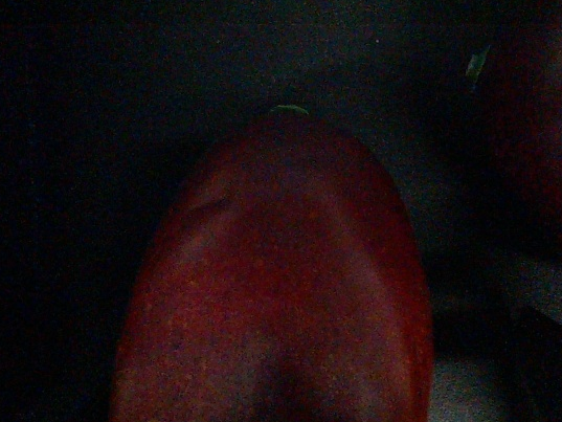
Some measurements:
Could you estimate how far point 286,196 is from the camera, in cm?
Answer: about 7 cm
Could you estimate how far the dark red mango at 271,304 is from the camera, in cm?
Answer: about 6 cm
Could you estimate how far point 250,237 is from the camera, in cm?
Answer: about 7 cm
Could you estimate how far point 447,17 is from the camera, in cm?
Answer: about 11 cm
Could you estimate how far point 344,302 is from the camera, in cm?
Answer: about 6 cm
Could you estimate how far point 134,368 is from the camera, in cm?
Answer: about 6 cm
